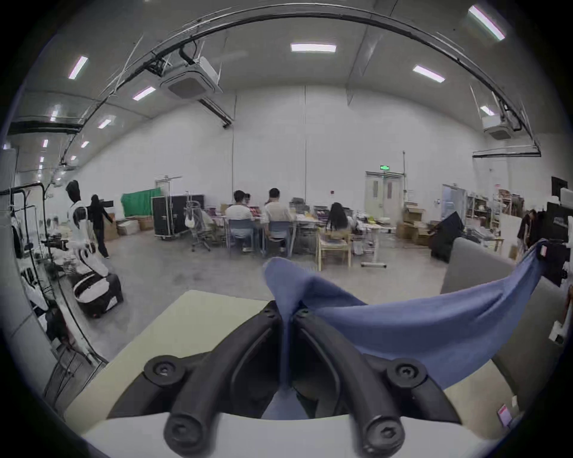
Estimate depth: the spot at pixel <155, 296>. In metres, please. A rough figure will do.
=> About 1.7 m
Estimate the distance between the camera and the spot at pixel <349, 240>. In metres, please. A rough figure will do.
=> About 2.8 m
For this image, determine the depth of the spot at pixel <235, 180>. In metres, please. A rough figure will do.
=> About 5.7 m
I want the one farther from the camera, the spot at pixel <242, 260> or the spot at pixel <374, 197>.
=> The spot at pixel <374, 197>
